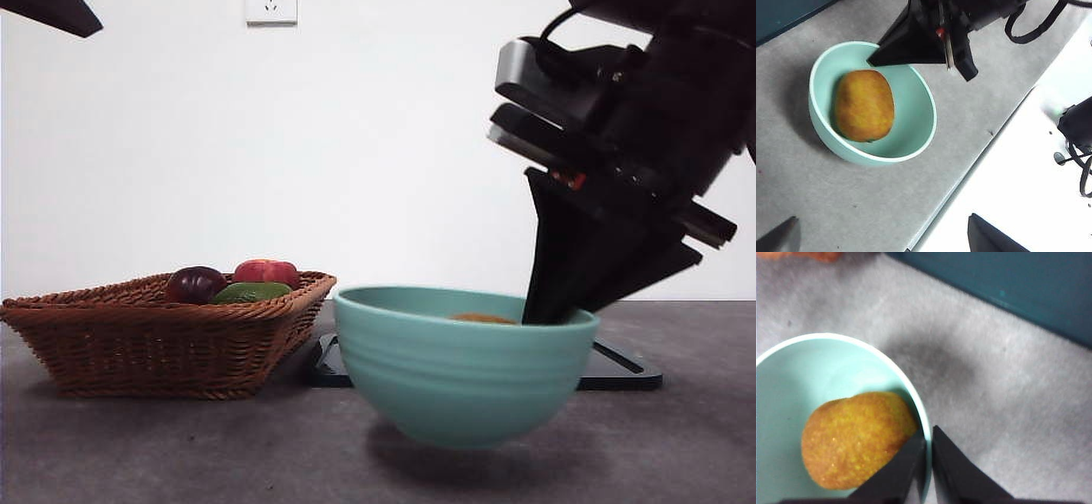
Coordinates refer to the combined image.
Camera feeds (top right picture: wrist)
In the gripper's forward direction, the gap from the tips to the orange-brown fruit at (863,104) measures 20.8 centimetres.
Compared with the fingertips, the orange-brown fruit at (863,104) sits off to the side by 2.1 centimetres to the left.
